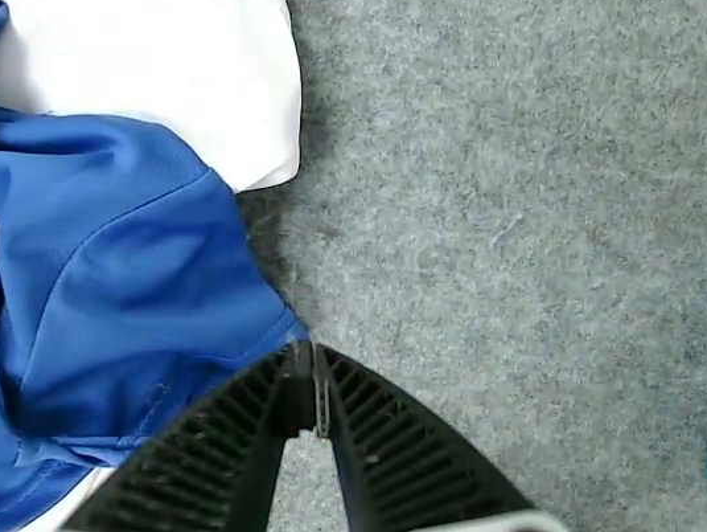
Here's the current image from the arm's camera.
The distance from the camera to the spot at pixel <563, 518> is 28.6 centimeters.
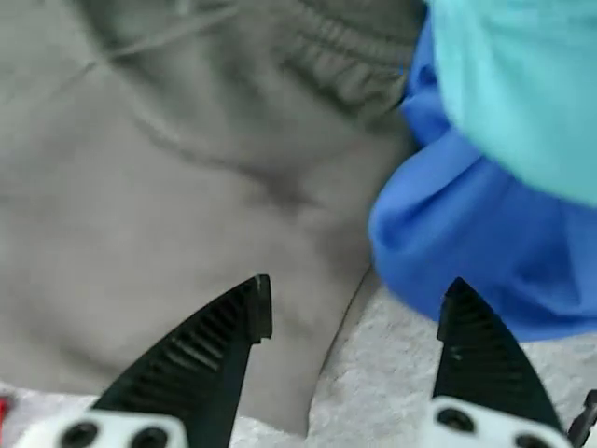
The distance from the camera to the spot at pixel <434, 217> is 16.2 centimeters.
